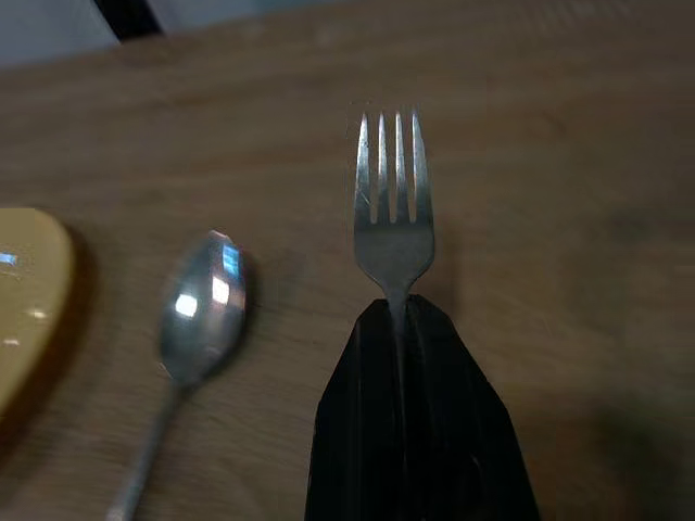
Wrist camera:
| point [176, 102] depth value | 369 millimetres. |
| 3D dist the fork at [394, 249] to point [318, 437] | 58 millimetres. |
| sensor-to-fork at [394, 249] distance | 116 millimetres. |
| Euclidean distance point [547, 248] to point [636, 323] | 43 millimetres. |
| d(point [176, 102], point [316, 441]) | 367 millimetres. |
